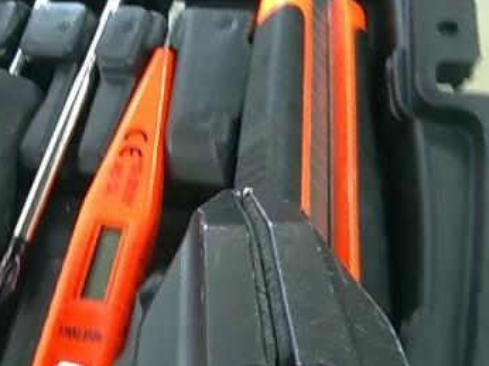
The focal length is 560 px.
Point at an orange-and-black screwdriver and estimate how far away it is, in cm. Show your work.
Location: (110, 246)
Edge pixels: (70, 240), (149, 263)
Apparent size = √((149 - 70)² + (263 - 240)²) = 82 px
True size ≈ 1.8 cm
Depth = focal length × true size / apparent size = 560 × 1.8 / 82 = 12.3 cm
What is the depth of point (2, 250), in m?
0.13
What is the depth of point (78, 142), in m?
0.14
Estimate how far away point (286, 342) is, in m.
0.06
